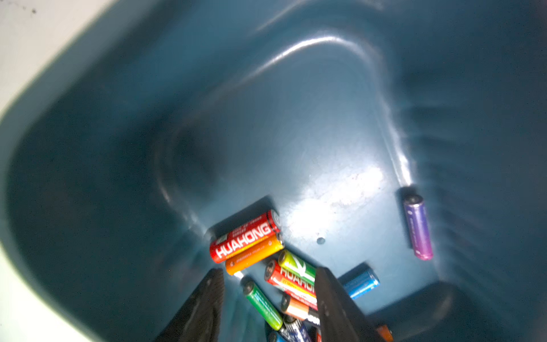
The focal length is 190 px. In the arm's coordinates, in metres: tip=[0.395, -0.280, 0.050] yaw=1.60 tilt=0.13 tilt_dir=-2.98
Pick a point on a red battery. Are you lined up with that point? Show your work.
Red battery: at (253, 232)
Going straight down, the gripper lands at: (272, 242)
Offset right in the image ≈ -0.012 m
Offset up in the image ≈ 0.007 m
Image right, in the arm's axes = (cos(yaw), sin(yaw)) = (cos(1.60), sin(1.60)) = (-0.029, 1.000)
Image up, in the arm's axes = (-sin(yaw), cos(yaw)) = (-1.000, -0.029)
Move = offset right · image right + offset up · image up = -0.012 · (-0.029, 1.000) + 0.007 · (-1.000, -0.029) = (-0.007, -0.012) m
New position = tip + move = (0.395, -0.280) + (-0.007, -0.012) = (0.388, -0.292) m
Distance to move = √((-0.007)² + (-0.012)²) = 0.014 m
Lined up (within 0.02 m)? 0.014 < 0.02, so yes
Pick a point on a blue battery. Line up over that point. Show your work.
Blue battery: at (365, 282)
Going straight down, the gripper lands at: (272, 242)
Offset right in the image ≈ 0.066 m
Offset up in the image ≈ -0.038 m
Image right, in the arm's axes = (cos(yaw), sin(yaw)) = (cos(1.60), sin(1.60)) = (-0.029, 1.000)
Image up, in the arm's axes = (-sin(yaw), cos(yaw)) = (-1.000, -0.029)
Move = offset right · image right + offset up · image up = 0.066 · (-0.029, 1.000) + (-0.038) · (-1.000, -0.029) = (0.036, 0.067) m
New position = tip + move = (0.395, -0.280) + (0.036, 0.067) = (0.431, -0.213) m
Distance to move = √(0.036² + 0.067²) = 0.076 m
Lined up before the move (within 0.02 m)? 0.076 ≥ 0.02, so no
